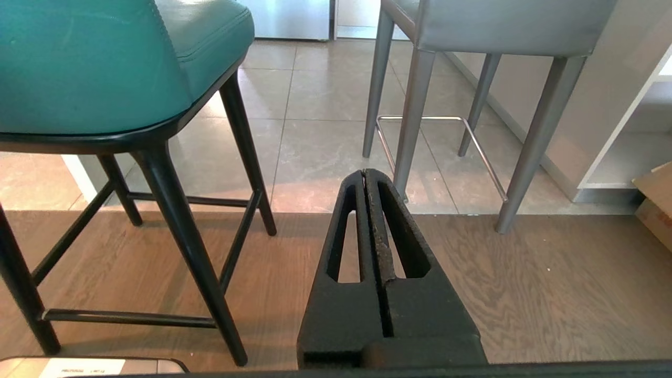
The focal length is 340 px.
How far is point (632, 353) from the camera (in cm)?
77.2
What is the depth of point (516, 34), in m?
0.67
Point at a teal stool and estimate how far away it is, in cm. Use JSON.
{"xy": [115, 66], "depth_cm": 31.2}
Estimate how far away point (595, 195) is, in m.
1.14
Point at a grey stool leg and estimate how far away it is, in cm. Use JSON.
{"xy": [565, 67], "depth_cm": 72.1}
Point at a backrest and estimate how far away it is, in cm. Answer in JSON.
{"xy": [552, 28], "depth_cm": 66.2}
